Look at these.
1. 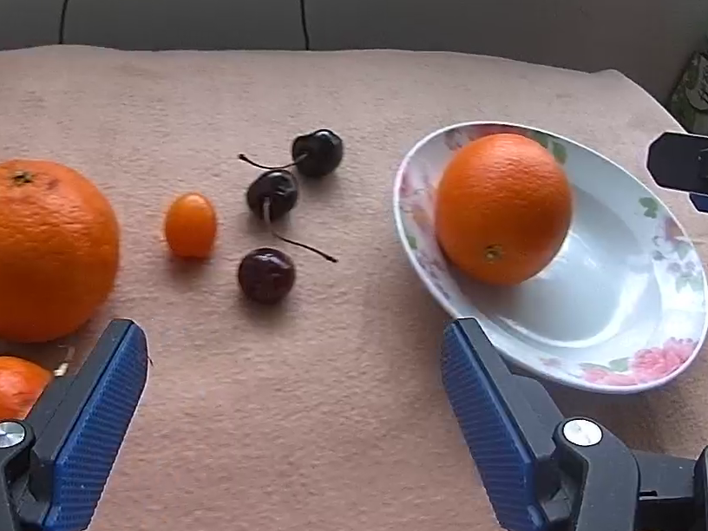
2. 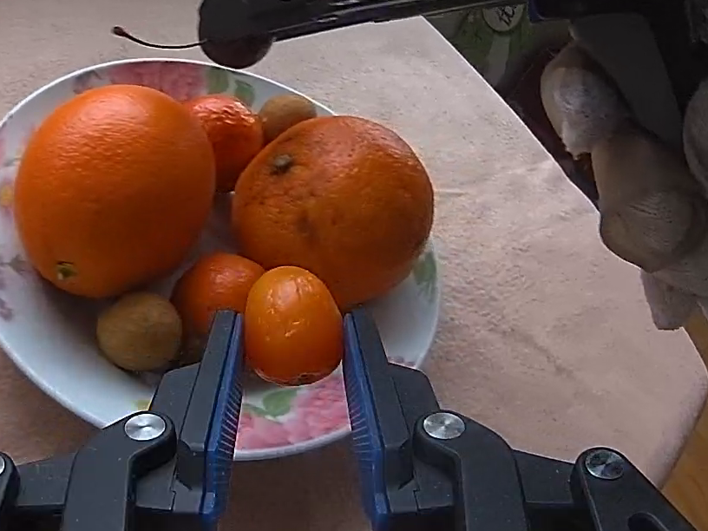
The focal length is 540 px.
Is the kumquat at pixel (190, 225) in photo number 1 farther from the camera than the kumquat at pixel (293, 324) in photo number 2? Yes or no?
Yes.

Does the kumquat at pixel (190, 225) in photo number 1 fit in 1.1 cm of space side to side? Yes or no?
No.

